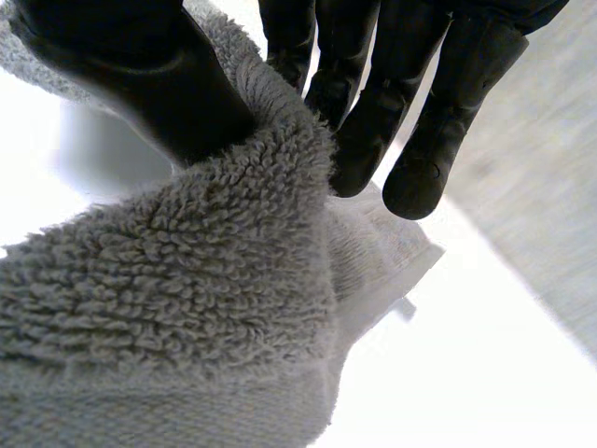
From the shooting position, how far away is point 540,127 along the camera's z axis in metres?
0.475

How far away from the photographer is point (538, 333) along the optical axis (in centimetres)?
45.5

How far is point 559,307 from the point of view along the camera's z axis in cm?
49.9

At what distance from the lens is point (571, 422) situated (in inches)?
14.97

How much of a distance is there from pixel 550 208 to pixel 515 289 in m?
0.118

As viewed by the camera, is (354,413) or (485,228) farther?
(485,228)

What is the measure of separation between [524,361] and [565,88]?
1.092 ft

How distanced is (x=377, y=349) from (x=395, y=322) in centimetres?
4.1

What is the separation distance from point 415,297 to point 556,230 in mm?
271

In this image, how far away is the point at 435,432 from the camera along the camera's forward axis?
281 mm

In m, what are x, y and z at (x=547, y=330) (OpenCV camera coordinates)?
(0.326, 0.142, 0.470)

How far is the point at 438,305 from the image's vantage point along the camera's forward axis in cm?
37.2

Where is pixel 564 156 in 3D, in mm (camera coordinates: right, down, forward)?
(343, -82, 463)

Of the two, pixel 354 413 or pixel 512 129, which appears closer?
pixel 354 413

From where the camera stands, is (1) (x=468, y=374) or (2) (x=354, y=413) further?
(1) (x=468, y=374)

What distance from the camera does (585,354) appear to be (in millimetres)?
483

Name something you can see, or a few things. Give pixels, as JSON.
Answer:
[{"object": "fluffy towel", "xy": [176, 317]}]

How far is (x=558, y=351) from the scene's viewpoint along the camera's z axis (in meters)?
0.452
